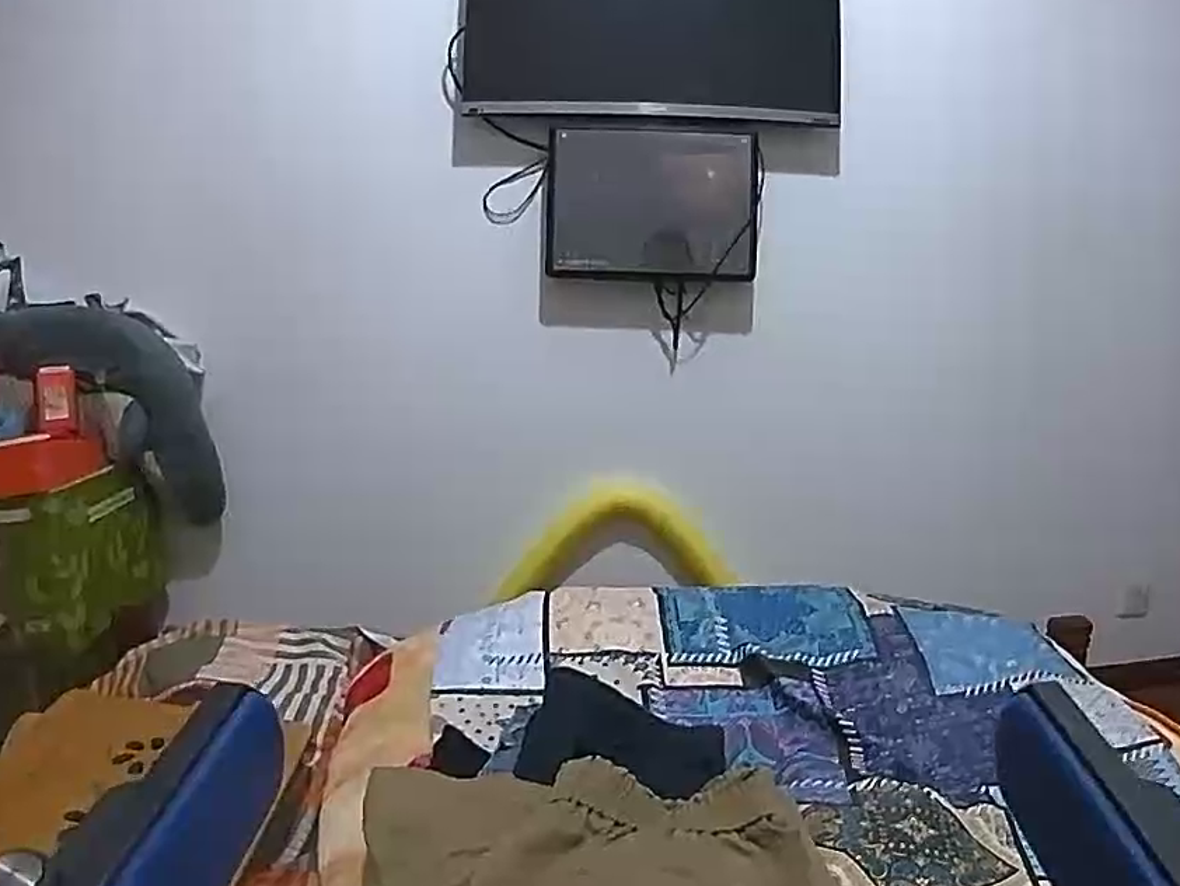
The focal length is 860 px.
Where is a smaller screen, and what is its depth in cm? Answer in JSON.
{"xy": [650, 203], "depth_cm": 156.8}
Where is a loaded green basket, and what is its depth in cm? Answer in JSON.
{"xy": [11, 554], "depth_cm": 123.8}
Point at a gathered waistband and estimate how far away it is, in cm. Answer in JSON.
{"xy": [652, 819], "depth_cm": 59.7}
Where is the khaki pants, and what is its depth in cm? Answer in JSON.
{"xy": [601, 876], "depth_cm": 52.8}
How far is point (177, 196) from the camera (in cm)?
158.9
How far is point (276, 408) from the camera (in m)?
1.686
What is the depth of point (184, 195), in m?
1.590
